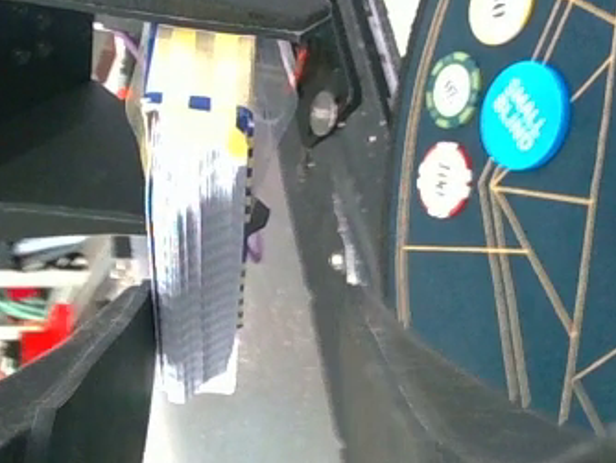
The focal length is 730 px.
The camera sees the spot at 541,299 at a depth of 0.33 metres.
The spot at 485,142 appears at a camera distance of 0.36 metres.
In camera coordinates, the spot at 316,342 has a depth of 0.51 metres.
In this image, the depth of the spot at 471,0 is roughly 0.37 metres.
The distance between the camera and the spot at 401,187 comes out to 0.42 metres.
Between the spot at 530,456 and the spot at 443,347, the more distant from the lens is the spot at 443,347.
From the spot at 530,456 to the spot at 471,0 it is 0.34 metres.
